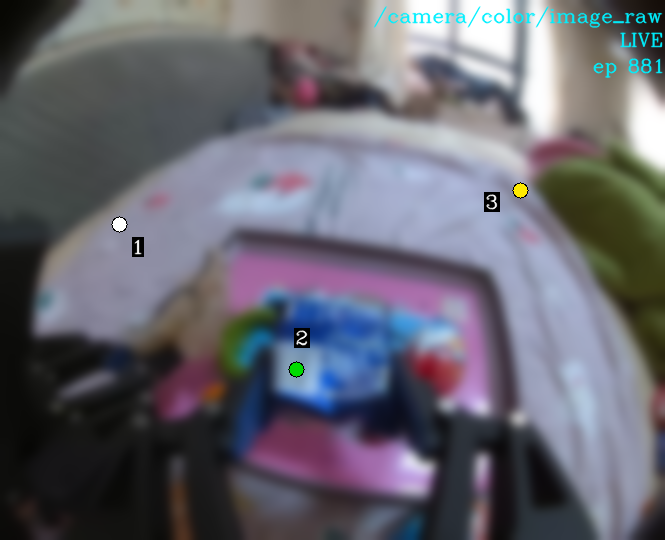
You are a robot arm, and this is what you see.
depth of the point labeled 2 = 9.7cm
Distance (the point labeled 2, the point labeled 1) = 49.7cm
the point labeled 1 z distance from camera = 35.6cm
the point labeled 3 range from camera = 43.4cm
